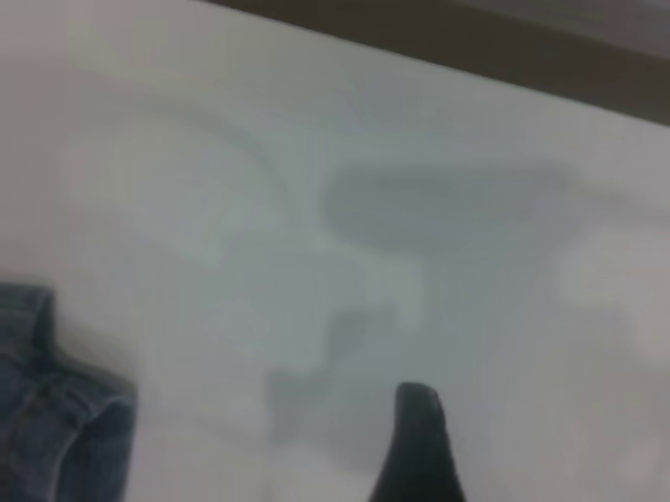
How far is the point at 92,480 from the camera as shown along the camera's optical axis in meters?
0.25

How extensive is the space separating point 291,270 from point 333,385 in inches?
1.93

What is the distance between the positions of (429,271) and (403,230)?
0.02 meters

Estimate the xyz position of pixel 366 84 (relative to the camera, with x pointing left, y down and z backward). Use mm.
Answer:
(-15, -71, -261)

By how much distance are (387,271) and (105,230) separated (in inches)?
4.45

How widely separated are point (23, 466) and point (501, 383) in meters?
0.19

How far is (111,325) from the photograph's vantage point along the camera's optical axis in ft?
0.82

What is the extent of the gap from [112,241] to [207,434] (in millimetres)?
85

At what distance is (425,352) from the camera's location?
258 mm

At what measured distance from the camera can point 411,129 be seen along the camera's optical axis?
0.26 m

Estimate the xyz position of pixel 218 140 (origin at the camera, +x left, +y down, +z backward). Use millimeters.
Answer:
(45, -46, -256)

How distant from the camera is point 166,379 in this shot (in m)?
0.25

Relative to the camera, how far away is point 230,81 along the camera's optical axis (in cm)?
25.7

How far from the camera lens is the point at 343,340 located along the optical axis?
25.6 cm

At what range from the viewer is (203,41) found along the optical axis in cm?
25.7

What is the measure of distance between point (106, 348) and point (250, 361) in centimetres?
5.6

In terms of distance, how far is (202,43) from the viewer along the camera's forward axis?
257 mm

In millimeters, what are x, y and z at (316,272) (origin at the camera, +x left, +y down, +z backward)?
(5, 7, -257)
